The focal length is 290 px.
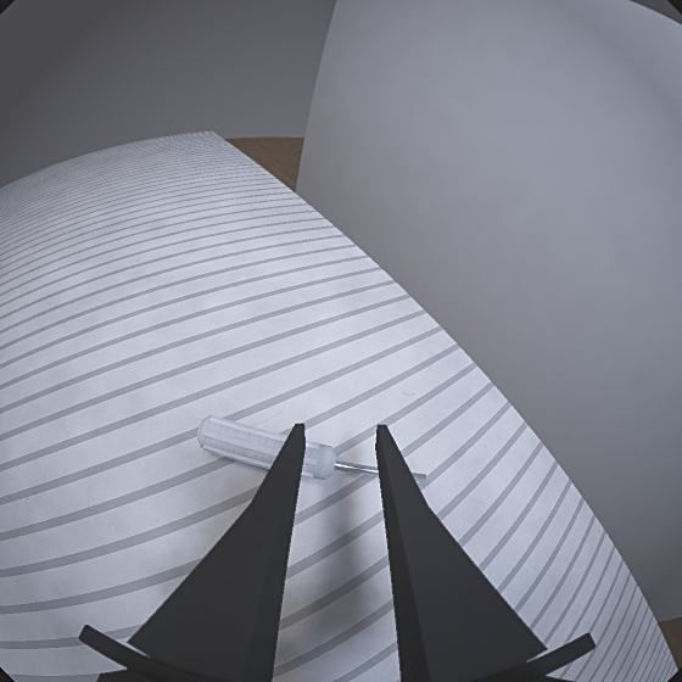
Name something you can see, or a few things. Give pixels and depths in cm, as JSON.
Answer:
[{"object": "screwdriver", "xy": [268, 446], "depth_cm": 13.9}]

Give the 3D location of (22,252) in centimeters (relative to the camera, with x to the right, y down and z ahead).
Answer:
(-41.6, -11.5, 20.6)

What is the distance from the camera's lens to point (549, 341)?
1.515ft

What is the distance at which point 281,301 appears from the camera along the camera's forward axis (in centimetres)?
24.0

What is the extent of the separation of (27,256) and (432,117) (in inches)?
29.99

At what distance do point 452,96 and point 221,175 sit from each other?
0.490 metres

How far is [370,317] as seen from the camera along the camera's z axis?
25.0cm

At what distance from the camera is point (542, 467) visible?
0.182 meters

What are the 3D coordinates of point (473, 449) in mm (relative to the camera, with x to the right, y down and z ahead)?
(94, 77, 184)

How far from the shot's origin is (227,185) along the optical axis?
385 millimetres

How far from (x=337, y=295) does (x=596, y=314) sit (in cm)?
45.4

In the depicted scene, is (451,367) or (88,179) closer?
(451,367)

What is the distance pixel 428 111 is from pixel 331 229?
1.473ft

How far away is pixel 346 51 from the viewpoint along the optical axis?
56.9cm

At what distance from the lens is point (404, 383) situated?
0.211 metres

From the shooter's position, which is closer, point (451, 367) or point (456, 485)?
point (456, 485)

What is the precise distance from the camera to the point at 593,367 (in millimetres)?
392

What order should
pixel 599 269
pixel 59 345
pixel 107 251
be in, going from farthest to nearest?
1. pixel 599 269
2. pixel 107 251
3. pixel 59 345
